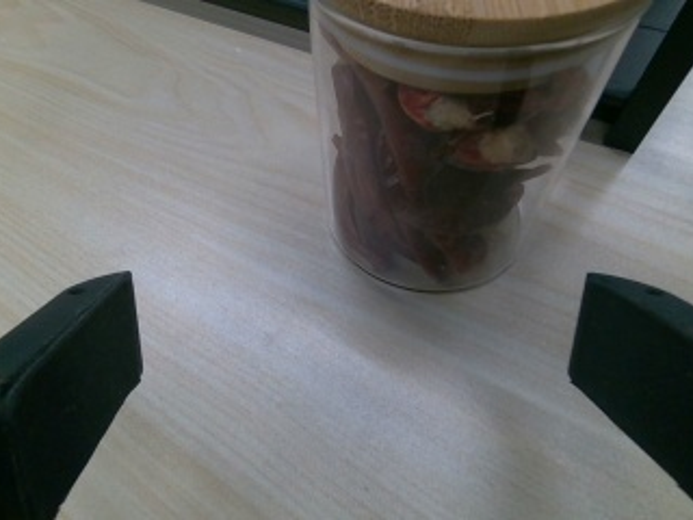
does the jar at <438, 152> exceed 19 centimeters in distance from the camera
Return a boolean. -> False
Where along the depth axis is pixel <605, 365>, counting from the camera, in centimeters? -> 9 centimeters.
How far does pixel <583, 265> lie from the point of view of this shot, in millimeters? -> 146 millimeters.
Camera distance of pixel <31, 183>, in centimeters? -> 17 centimeters.
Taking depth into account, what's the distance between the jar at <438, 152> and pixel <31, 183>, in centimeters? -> 16 centimeters.
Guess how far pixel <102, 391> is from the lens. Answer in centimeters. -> 8 centimeters.
